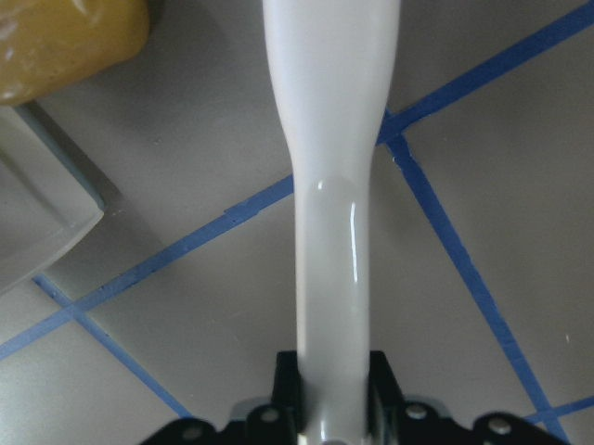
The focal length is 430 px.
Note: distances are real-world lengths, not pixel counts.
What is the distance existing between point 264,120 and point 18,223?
0.168 m

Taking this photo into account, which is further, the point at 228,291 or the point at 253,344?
the point at 253,344

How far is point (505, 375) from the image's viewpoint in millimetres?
294

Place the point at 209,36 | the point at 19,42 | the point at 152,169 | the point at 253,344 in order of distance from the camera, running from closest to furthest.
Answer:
the point at 19,42, the point at 209,36, the point at 152,169, the point at 253,344

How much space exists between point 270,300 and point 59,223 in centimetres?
13.7

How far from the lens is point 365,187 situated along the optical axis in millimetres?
131

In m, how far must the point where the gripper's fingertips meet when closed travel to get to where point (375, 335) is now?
0.132

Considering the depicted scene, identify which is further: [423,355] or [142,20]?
[423,355]

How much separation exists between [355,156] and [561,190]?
0.521ft

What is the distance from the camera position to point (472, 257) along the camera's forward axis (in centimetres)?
25.2

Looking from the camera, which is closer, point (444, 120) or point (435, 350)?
point (444, 120)

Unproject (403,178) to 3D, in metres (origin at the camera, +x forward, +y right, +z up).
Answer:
(0.232, 0.056, 0.025)

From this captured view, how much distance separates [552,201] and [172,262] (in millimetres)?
222

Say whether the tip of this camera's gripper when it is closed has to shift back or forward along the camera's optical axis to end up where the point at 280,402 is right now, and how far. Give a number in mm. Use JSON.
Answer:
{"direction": "back", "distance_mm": 39}

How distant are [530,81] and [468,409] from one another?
0.231m

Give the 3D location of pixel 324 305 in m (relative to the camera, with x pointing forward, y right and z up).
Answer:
(0.129, 0.008, -0.024)

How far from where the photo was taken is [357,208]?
12.8 cm

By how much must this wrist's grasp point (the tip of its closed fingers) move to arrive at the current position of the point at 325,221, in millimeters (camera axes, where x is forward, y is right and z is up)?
(-33, -4, 59)

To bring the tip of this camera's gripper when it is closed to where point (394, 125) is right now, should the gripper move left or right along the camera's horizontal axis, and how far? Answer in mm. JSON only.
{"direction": "right", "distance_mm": 36}

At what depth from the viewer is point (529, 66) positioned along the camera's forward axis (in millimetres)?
200

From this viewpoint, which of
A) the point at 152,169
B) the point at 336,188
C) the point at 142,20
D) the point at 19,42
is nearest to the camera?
the point at 336,188

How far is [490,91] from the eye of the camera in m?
0.207

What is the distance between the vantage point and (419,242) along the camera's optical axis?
25.0cm

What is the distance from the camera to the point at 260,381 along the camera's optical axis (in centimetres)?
31.5

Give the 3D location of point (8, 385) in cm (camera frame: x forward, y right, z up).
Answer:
(33.9, -22.9, -12.8)

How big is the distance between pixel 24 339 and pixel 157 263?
5.20 inches

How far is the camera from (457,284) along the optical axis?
0.262m
